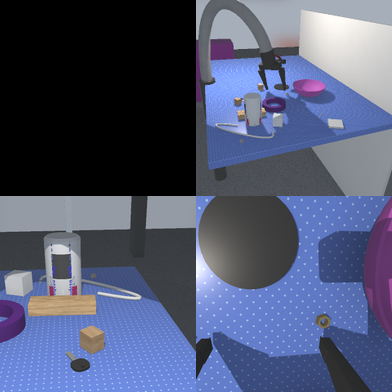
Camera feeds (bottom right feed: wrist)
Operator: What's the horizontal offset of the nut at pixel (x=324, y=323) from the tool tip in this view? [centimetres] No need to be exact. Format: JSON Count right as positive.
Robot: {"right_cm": 6}
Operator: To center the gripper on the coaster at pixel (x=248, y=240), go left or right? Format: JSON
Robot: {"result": "left"}
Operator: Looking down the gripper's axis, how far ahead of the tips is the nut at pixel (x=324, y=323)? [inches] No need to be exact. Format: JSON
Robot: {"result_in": 1}
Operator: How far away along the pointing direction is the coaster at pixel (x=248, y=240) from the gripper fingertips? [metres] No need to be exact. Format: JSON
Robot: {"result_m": 0.03}
